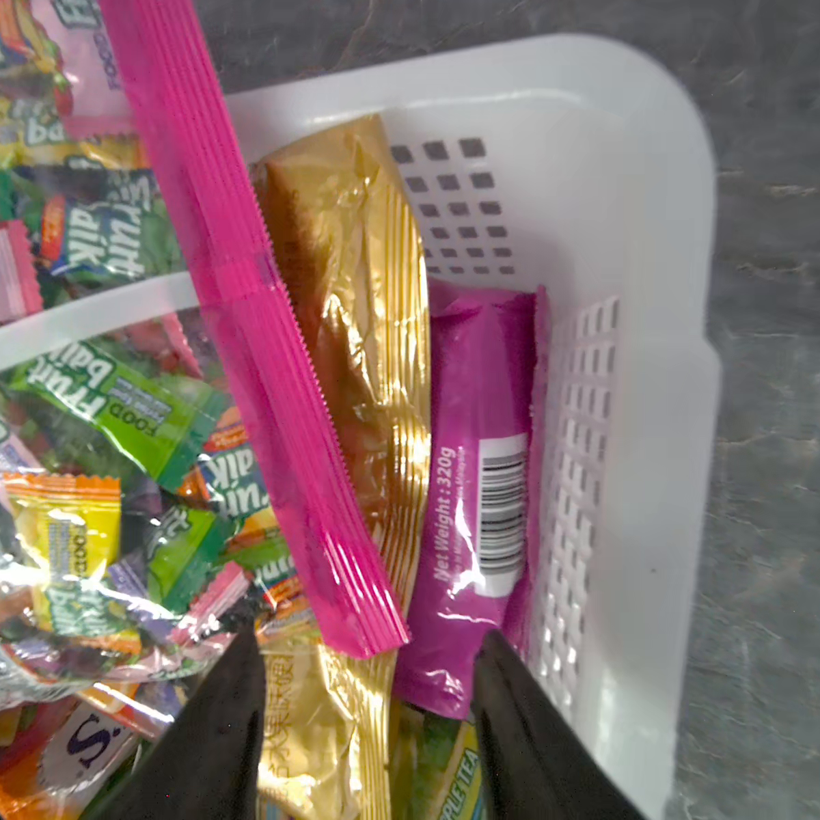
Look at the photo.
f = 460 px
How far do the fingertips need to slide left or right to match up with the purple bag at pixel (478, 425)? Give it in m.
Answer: 0.033 m right.
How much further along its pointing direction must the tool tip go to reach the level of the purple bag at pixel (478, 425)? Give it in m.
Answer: 0.057 m.
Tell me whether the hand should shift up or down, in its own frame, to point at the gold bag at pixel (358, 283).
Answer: Up.
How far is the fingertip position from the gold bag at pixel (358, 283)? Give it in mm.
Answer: 85 mm.
